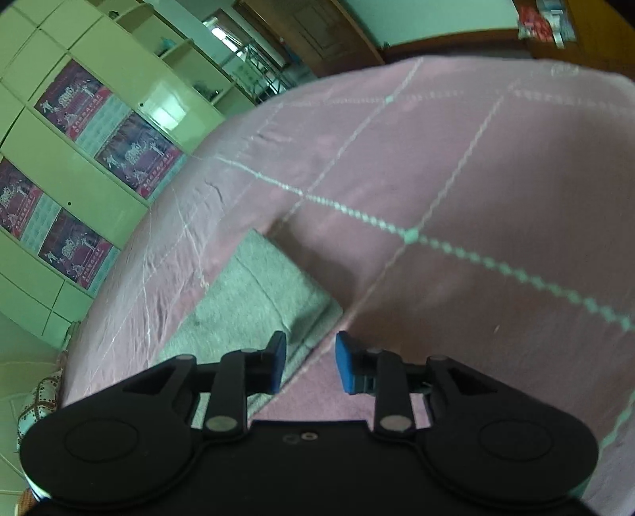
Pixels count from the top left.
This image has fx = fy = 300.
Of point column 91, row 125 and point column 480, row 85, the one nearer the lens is point column 480, row 85.
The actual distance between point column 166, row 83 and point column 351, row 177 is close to 183.9 cm.
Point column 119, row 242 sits 161.7 cm from the camera.
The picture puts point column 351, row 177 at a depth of 23.7 cm.
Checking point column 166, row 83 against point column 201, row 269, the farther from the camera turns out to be point column 166, row 83.
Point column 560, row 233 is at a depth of 10.1 cm.
